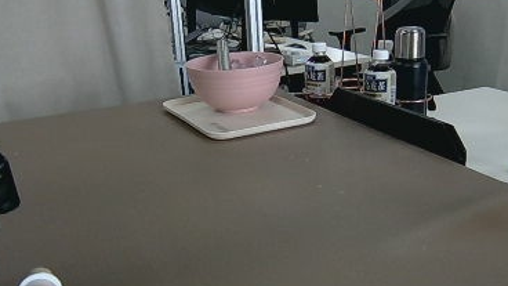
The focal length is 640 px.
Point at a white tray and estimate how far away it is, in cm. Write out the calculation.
Pixel: (279, 113)
Endpoints: (180, 117), (314, 117)
Size in the image = 314 - 180 = 134 px
Real size ≈ 26.1 cm
Distance = focal length × real size / size in the image = 640 × 26.1 / 134 = 124.7 cm
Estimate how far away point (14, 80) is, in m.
1.821
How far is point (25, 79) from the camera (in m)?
1.834
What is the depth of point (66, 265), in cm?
69.6
